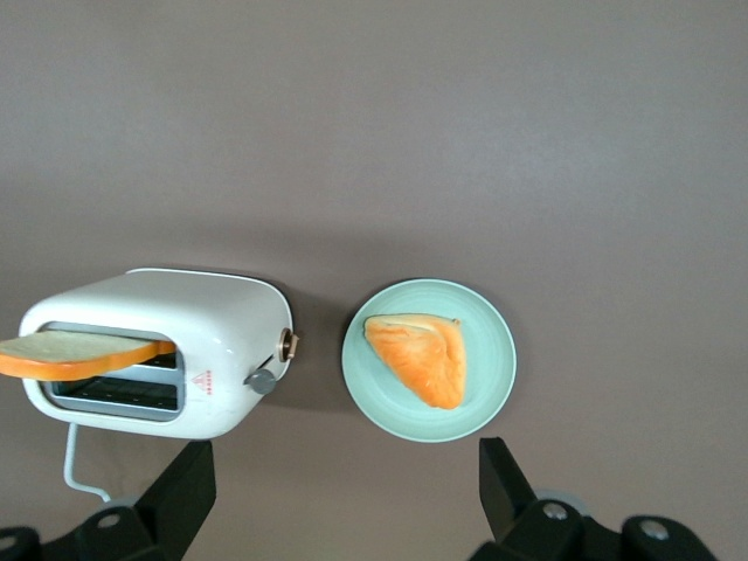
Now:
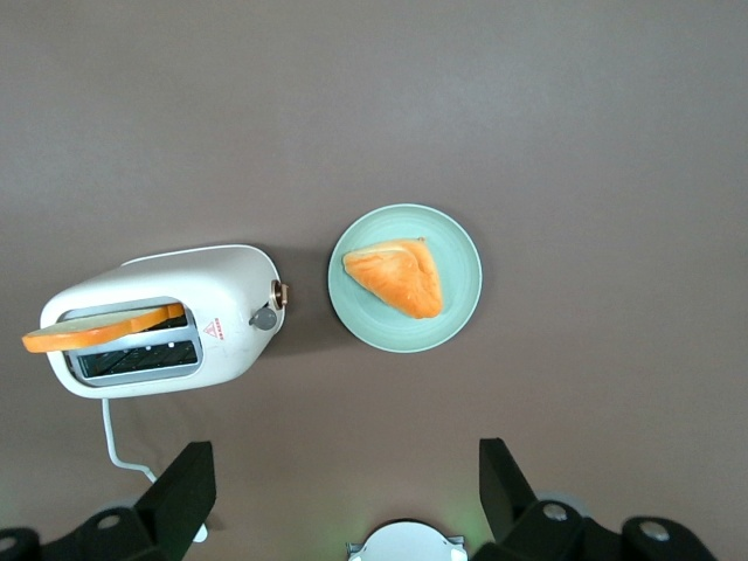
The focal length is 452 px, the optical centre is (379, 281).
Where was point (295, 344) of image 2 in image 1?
[292, 397]
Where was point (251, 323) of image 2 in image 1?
[246, 382]
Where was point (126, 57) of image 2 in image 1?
[189, 58]
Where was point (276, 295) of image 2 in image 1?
[284, 345]
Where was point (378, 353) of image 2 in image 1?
[380, 432]
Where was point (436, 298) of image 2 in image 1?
[457, 391]
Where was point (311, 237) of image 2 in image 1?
[338, 289]
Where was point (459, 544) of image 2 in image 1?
out of view
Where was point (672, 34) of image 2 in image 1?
out of view
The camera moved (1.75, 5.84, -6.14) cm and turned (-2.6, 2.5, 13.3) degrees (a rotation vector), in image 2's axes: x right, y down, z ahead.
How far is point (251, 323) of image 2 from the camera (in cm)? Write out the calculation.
Same point in image 1: (246, 382)
Lens distortion: small
Without the rotation = (246, 382) rotated by (2.6, -2.5, -13.3) degrees = (251, 392)
Parallax in y = 392 − 323 = 69 px
Pixels from centre = 392 − 281 = 111 px
Depth = (focal length × move down − pixels from centre × move ahead) ÷ parallax = (452 × 5.84 − 111 × (-6.14)) ÷ 69 = (2639.68 − (-681.54)) ÷ 69 = 3321.22 ÷ 69 = 48.1 cm
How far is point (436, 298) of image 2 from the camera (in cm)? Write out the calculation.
Same point in image 1: (457, 391)
Lens distortion: small
Without the rotation = (457, 391) rotated by (2.6, -2.5, -13.3) degrees = (457, 351)
Parallax in y = 351 − 298 = 53 px
Pixels from centre = 351 − 281 = 70 px
Depth = (focal length × move down − pixels from centre × move ahead) ÷ parallax = (452 × 5.84 − 70 × (-6.14)) ÷ 53 = (2639.68 − (-429.8)) ÷ 53 = 3069.48 ÷ 53 = 57.9 cm
